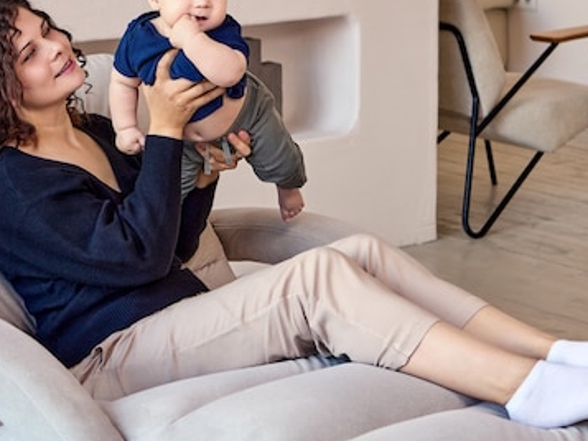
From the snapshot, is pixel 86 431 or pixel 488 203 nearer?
pixel 86 431

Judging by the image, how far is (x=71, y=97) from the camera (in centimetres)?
318

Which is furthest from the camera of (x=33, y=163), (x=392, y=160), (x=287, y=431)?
(x=392, y=160)

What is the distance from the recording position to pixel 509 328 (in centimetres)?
285

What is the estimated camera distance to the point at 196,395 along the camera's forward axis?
254cm

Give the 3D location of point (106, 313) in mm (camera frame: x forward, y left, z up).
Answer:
(2833, 322, -160)

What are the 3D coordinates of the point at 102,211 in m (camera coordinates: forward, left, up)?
(2.77, 0.32, 0.02)

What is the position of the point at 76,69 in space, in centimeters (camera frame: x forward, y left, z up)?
(288, 38, 26)

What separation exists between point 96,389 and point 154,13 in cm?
69

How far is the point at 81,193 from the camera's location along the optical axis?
9.21ft

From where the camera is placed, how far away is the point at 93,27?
4481 mm

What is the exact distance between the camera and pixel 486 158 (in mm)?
6504

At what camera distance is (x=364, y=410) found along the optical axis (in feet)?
8.23

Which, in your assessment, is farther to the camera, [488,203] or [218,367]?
[488,203]

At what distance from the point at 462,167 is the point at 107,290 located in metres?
3.70

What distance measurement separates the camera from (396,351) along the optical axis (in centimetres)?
267

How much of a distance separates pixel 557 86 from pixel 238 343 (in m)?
3.03

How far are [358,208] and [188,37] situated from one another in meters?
2.47

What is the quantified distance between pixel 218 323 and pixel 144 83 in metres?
0.46

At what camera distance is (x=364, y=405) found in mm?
2521

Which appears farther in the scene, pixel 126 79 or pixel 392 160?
pixel 392 160

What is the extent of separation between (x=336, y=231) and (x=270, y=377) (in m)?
0.63

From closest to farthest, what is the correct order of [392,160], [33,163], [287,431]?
[287,431], [33,163], [392,160]
